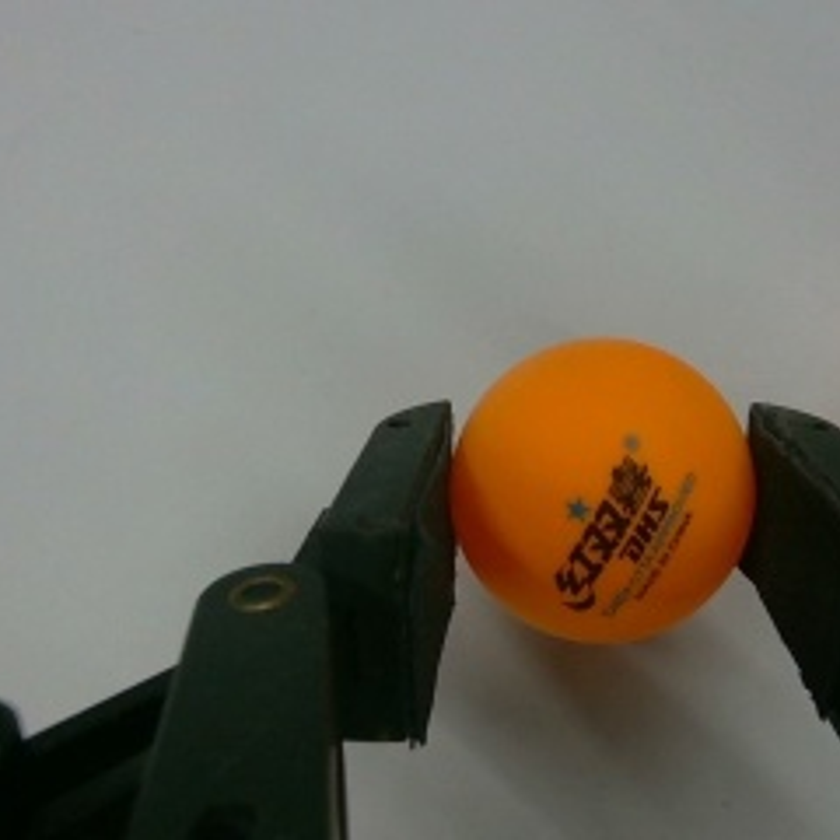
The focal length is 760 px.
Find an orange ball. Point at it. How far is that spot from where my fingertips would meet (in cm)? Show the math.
Where the fingertips would meet: at (597, 463), depth ≈ 11.2 cm
Orange ball: at (603, 491), depth ≈ 7.2 cm
Ahead = object depth - fingertip depth = 7.2 - 11.2 = -4.0 cm
Right of the fingertips ≈ -0.3 cm
Down from the fingertips ≈ 0.0 cm
Total distance = √(ahead² + right² + down²) = √((-4.0)² + (-0.3)² + 0.0²) = 4.0 cm
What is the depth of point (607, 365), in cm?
8.1
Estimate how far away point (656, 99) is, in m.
0.18
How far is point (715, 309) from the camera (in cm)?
15.5
